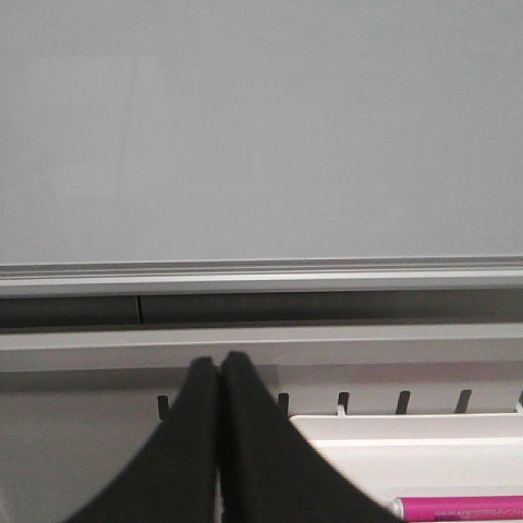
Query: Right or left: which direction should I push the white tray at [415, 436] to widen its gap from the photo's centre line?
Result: Right.
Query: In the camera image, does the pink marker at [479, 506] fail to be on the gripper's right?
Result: No.
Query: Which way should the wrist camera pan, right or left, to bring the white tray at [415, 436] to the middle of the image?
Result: Right.
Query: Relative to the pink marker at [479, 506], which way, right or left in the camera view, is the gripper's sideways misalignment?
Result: Left.
